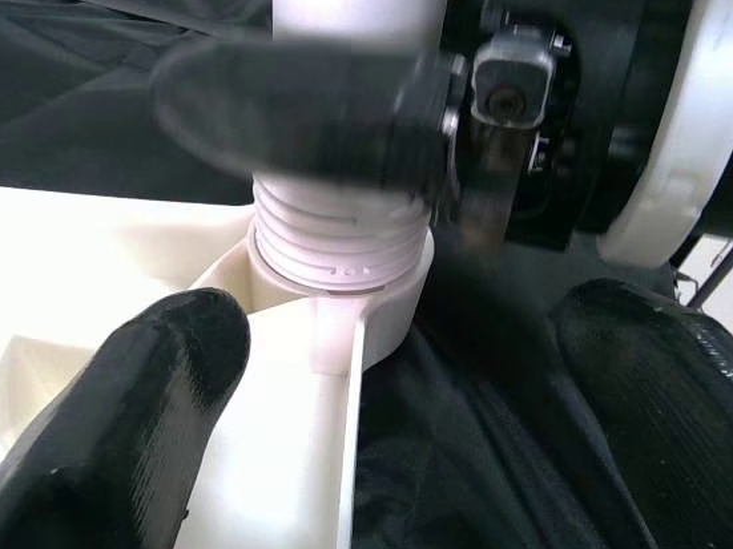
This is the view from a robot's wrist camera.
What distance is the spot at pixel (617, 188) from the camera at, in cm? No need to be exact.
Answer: 9 cm
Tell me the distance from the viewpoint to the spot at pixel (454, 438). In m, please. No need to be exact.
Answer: 0.18 m
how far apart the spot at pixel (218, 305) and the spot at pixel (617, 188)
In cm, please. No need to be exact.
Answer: 7 cm
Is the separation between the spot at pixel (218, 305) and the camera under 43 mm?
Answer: No
